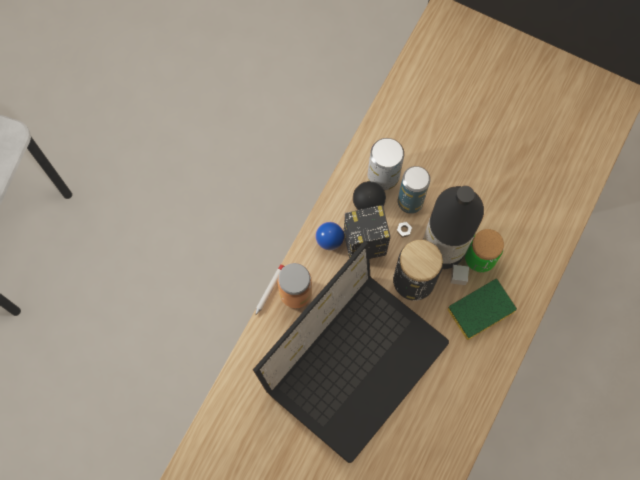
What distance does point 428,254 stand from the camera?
67.69 inches

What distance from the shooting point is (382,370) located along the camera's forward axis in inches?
70.58

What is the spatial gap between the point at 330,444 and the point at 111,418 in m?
1.076

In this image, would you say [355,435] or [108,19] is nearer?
[355,435]

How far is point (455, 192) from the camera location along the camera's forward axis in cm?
161.7

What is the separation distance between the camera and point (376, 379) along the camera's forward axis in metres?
1.788

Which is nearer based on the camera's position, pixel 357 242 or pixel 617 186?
pixel 357 242

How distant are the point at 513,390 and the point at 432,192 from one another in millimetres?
960

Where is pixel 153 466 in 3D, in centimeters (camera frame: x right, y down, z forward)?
(-46.0, 62.6, 259.4)

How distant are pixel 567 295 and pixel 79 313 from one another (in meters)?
1.421

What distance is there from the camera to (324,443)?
5.785 feet

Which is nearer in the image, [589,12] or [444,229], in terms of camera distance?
[444,229]

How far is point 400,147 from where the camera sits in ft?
5.948

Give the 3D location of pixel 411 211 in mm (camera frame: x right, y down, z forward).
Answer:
(184, -57, 1884)

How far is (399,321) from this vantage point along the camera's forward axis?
1.822 meters

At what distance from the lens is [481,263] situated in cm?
180.3

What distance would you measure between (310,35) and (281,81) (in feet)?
0.611
